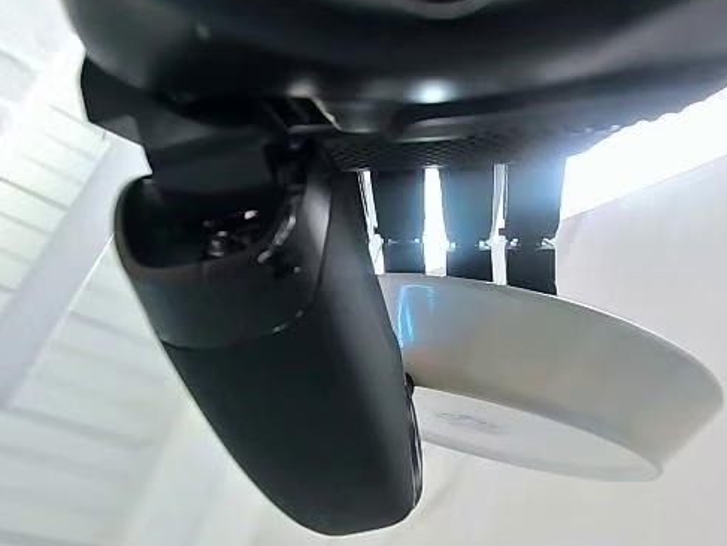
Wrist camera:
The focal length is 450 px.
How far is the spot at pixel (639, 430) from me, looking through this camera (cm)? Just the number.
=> 12
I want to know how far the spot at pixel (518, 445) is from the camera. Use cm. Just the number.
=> 15
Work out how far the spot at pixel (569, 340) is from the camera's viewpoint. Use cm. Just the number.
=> 11
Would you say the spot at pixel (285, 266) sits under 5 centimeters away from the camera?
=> No
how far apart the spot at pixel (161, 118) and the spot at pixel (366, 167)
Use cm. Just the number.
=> 3
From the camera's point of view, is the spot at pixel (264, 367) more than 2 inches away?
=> Yes
